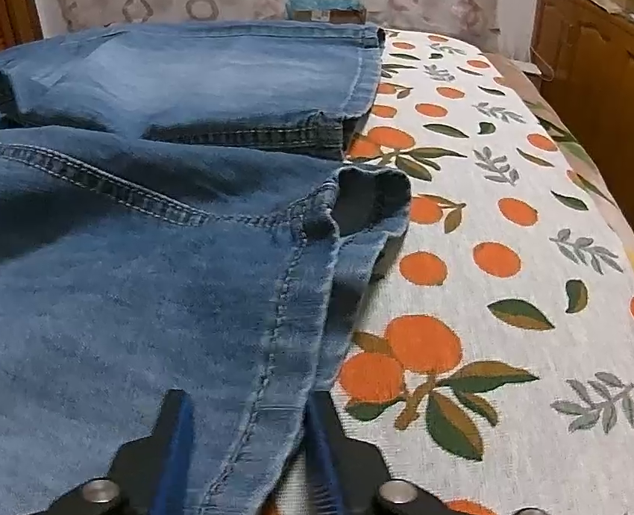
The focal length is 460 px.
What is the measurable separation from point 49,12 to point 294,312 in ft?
8.31

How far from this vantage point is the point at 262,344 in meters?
0.12

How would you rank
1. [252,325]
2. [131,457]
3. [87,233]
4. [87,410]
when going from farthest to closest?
[87,233], [252,325], [87,410], [131,457]

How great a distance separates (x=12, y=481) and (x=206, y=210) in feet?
0.36

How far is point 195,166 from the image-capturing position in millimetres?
165

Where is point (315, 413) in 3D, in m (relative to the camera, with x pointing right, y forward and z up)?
(0.000, 0.103, -0.035)

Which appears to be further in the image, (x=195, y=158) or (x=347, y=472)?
(x=195, y=158)

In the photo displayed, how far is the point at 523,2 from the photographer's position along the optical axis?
179.1cm

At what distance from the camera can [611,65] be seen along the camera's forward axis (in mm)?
1285

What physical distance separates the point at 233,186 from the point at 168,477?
11.4cm

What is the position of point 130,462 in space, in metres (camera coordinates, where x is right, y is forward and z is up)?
(-0.034, 0.076, -0.038)

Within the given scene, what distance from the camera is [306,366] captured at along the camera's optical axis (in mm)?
118

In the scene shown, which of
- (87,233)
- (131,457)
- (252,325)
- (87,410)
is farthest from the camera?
(87,233)

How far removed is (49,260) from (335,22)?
1865mm

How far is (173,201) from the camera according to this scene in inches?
6.41

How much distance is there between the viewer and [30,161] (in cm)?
15.3

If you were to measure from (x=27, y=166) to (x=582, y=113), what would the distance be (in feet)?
6.19

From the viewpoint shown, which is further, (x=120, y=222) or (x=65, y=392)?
(x=120, y=222)

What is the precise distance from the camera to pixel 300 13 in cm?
176.3

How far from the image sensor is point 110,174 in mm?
158

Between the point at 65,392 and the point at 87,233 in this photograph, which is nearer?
the point at 65,392

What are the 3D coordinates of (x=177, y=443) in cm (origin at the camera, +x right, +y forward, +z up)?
(-2.8, 8.6, -3.8)

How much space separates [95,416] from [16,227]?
88mm
